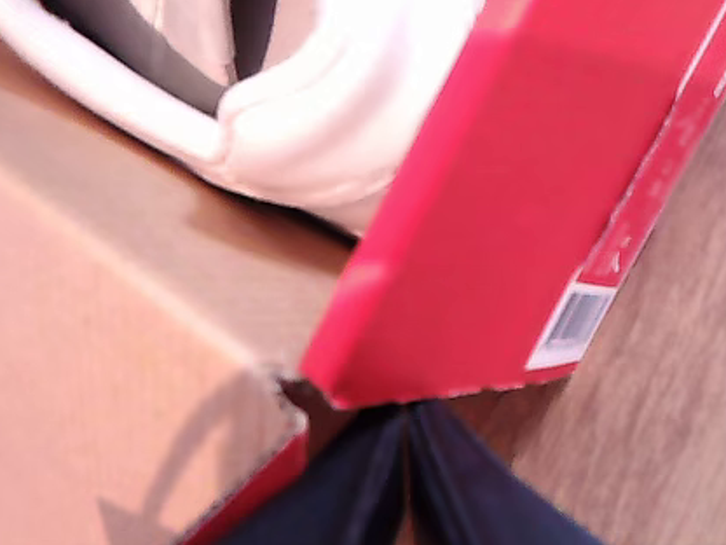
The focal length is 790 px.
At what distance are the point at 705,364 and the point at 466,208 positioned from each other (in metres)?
0.106

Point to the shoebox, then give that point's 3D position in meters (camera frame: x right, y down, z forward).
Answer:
[592, 102], at (0.034, -0.025, 0.115)

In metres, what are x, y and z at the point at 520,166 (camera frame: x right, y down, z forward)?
(0.022, -0.015, 0.107)

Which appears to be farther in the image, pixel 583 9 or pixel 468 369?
pixel 468 369

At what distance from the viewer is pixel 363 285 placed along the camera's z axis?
0.314 feet

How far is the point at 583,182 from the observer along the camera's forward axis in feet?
0.421

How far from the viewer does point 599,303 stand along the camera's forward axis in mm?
177

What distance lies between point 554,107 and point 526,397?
0.110m

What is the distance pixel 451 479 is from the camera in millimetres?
97

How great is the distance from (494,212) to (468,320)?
0.020 m

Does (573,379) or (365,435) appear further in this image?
(573,379)

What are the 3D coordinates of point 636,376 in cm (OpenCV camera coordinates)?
(6.5, 2.5, 18.7)

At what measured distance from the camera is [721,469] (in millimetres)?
177

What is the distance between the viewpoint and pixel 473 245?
108 mm

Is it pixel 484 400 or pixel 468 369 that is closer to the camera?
pixel 468 369

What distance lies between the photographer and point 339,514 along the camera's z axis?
9.0 cm

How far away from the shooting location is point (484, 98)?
0.299 ft
